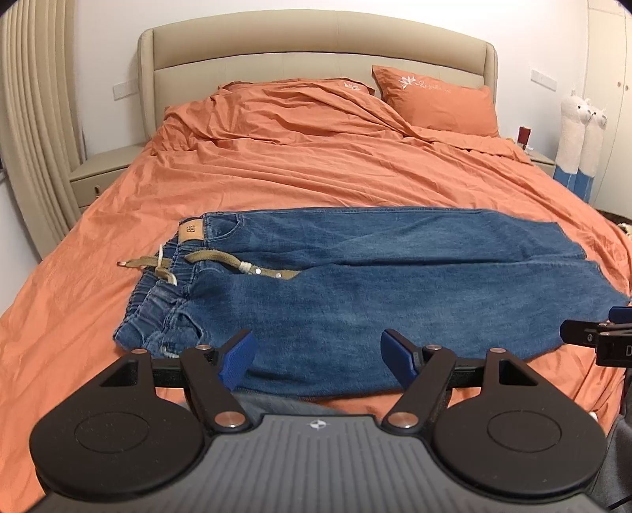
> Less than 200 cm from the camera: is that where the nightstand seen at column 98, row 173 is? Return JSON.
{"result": true}
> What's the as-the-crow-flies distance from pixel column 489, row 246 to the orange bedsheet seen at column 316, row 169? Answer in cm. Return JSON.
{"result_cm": 44.1}
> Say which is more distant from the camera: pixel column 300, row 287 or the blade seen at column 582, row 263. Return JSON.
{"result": null}
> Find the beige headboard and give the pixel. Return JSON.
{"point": [316, 47]}
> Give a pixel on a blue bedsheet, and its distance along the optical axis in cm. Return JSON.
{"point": null, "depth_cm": null}
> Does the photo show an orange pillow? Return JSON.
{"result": true}
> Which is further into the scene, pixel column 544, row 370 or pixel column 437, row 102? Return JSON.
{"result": "pixel column 437, row 102"}
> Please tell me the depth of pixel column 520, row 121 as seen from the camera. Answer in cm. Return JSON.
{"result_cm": 147.1}
